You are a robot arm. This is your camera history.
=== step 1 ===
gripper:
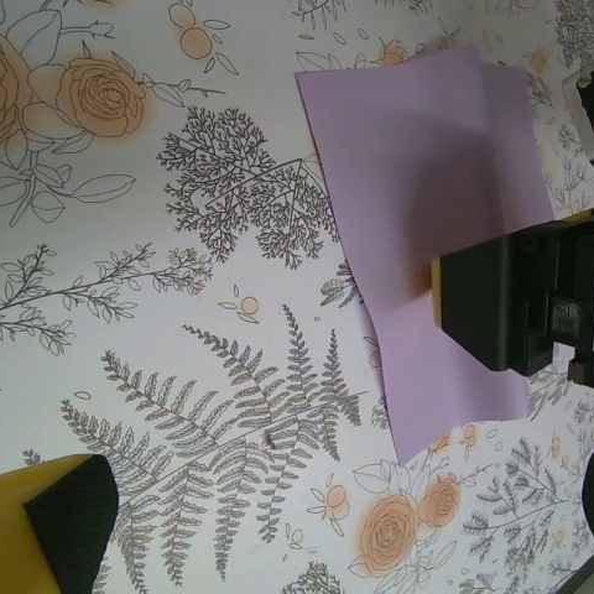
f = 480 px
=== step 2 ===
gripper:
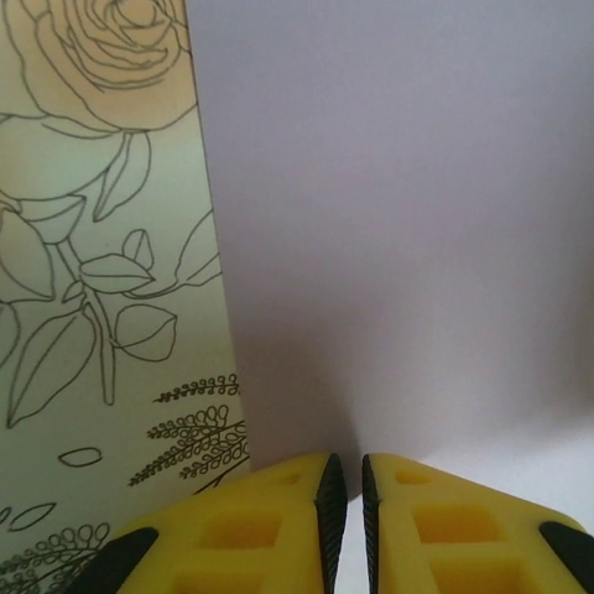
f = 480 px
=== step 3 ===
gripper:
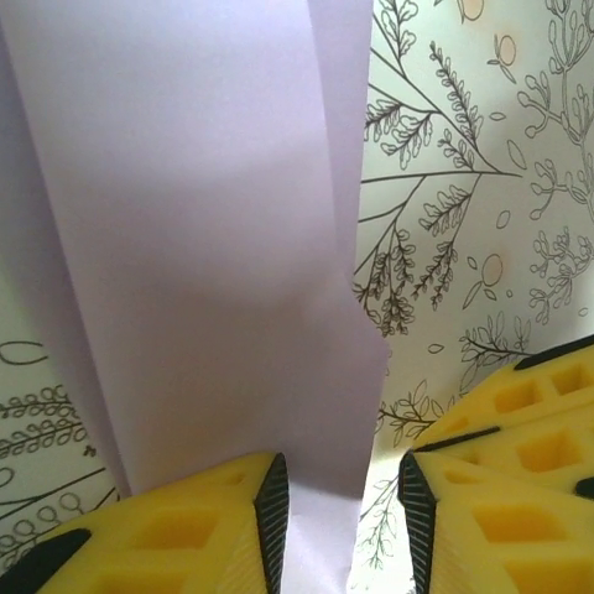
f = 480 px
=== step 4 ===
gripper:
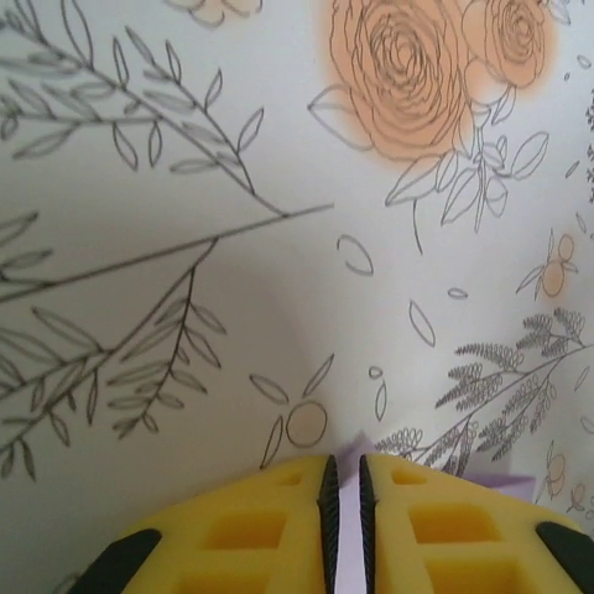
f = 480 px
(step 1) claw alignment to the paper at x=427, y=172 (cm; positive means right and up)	5, 2
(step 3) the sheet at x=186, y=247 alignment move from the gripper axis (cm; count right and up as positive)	-2, 5
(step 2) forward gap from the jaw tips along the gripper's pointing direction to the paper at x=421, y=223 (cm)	2
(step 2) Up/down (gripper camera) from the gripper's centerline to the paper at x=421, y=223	up
